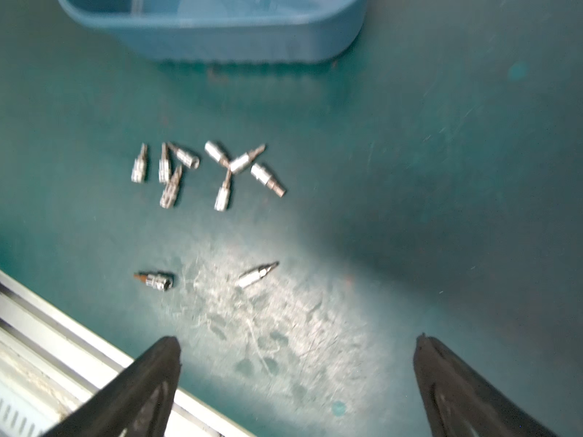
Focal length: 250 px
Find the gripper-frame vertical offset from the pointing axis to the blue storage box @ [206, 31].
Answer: It's 120 mm up in the gripper's frame.
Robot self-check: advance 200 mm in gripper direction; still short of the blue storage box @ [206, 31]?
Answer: no
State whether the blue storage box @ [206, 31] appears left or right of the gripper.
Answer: Should be left.
